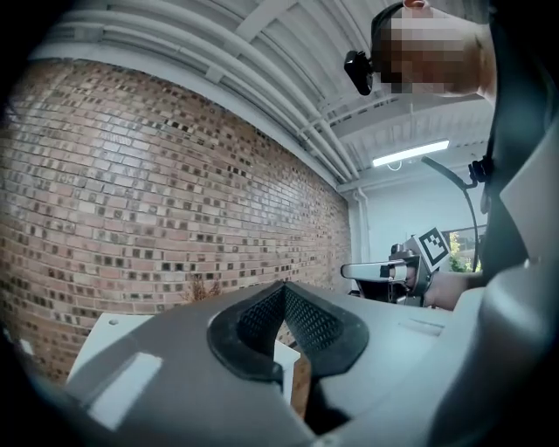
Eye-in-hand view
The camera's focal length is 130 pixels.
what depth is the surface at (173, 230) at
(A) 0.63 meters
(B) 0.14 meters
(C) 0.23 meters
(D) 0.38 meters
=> (A) 0.63 meters
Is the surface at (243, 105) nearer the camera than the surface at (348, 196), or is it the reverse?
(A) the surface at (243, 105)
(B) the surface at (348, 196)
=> (A) the surface at (243, 105)
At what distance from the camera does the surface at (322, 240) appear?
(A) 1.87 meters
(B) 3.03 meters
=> (A) 1.87 meters
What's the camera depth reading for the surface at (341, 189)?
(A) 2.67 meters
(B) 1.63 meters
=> (A) 2.67 meters
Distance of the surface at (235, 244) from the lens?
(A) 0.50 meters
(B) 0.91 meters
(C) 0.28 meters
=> (B) 0.91 meters
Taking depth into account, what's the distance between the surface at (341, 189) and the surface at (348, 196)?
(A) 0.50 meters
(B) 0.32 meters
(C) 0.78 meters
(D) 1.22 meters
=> (A) 0.50 meters
